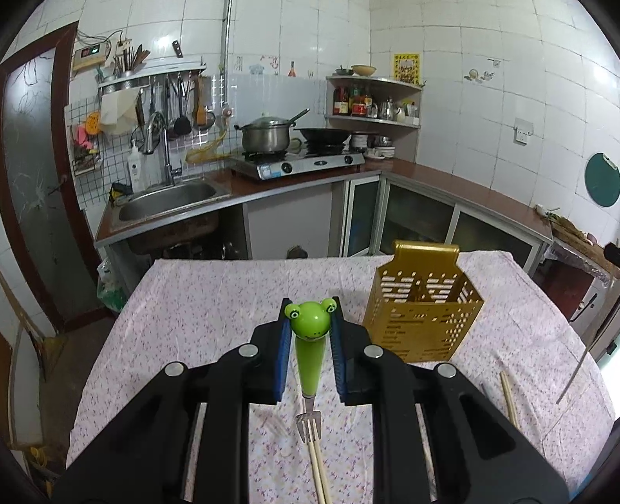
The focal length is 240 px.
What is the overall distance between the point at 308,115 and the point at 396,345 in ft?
5.630

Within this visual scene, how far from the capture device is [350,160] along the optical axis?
1.301 meters

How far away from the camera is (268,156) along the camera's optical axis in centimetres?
115.6

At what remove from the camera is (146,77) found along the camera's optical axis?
0.757m

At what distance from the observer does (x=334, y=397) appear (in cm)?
28.8

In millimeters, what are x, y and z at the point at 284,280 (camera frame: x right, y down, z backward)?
(-53, 58, -498)

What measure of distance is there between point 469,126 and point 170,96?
190.9cm

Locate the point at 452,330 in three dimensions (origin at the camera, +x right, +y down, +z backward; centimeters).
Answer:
(20.7, 11.5, -29.3)

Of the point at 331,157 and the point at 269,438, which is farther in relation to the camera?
the point at 331,157

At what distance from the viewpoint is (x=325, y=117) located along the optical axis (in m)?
1.689

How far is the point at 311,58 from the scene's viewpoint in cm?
134.9

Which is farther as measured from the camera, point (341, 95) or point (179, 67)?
point (341, 95)

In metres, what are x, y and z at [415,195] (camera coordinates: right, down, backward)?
(0.637, -0.337, -1.337)

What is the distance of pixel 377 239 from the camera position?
1.658 meters

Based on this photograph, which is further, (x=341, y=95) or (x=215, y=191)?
(x=341, y=95)

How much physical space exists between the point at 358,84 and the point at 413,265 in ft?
5.819

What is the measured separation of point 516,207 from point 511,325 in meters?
1.149

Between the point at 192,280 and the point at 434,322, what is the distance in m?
0.461

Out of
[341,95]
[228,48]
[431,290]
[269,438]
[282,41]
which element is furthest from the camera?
[341,95]

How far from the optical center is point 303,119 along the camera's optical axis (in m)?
1.574

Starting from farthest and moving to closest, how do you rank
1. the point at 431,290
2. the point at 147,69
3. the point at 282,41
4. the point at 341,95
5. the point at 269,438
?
the point at 341,95, the point at 282,41, the point at 147,69, the point at 431,290, the point at 269,438

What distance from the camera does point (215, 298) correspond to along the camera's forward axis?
17.21 inches

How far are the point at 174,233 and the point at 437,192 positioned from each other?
130.9 centimetres
